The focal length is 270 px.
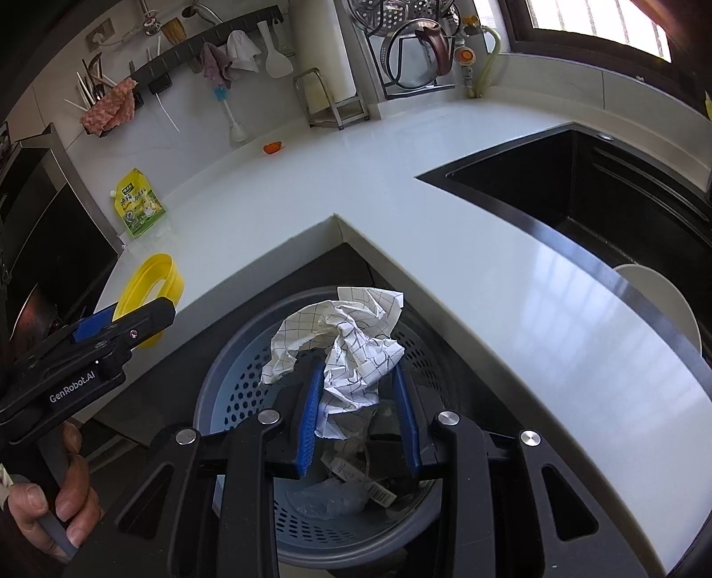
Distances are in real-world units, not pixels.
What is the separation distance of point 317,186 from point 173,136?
1.880ft

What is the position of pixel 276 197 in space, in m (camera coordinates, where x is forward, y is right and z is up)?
(0.345, -0.112, 0.146)

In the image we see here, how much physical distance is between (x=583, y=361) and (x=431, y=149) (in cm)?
32.0

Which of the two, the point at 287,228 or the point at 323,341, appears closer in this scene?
the point at 323,341

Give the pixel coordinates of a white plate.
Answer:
[659, 302]

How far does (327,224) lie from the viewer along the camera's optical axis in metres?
0.26

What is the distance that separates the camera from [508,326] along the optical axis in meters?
0.13

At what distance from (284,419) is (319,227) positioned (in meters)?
0.22

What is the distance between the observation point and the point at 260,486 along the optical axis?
0.05 meters

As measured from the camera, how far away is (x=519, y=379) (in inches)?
4.40

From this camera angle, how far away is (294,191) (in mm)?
335

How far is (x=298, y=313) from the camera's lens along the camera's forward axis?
5.02 inches

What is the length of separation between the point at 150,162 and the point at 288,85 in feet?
1.45

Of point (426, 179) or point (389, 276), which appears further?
point (426, 179)

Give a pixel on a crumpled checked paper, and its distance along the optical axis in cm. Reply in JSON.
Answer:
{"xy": [352, 341], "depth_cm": 11.2}

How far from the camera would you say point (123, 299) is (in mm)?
162

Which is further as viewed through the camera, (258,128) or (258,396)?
(258,128)

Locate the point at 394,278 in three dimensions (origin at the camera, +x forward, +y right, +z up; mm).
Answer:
(208, 28, 19)

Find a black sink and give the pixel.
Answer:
[600,200]

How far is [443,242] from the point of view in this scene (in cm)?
18.8
